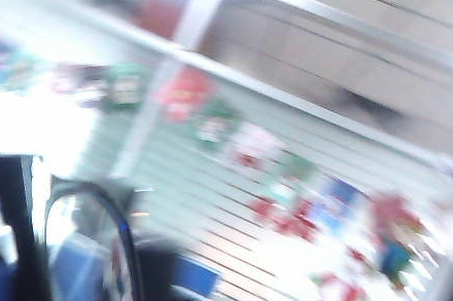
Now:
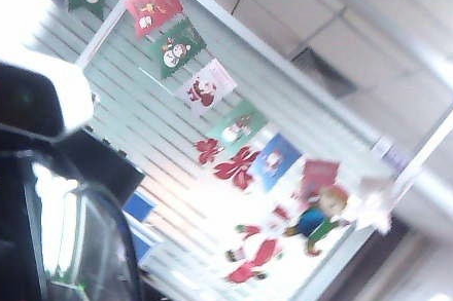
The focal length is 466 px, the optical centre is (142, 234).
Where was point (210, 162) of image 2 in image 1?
[269, 220]
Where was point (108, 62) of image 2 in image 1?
[155, 150]
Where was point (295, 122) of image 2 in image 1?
[348, 164]
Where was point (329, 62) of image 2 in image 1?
[371, 97]
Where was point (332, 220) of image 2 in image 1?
[414, 254]
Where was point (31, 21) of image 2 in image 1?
[82, 130]
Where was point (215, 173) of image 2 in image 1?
[276, 229]
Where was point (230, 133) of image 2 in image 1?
[283, 188]
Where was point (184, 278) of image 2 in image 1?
out of view
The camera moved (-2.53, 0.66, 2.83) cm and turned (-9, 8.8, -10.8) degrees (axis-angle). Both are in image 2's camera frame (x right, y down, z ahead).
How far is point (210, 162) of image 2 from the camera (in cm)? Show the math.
Match in image 1: (269, 220)
Lens distortion: small
Without the rotation = (269, 220) rotated by (9, -8.8, 10.8) degrees = (203, 165)
Shift in x = 203 - 210 = -7 px, too small to triangulate
Depth by eye ≈ 209.8 cm
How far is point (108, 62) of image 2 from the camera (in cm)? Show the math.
Match in image 1: (155, 150)
Lens distortion: small
Without the rotation = (155, 150) rotated by (9, -8.8, 10.8) degrees = (106, 69)
Shift in y = 69 - 62 = 7 px, too small to triangulate
Depth by eye ≈ 210.3 cm
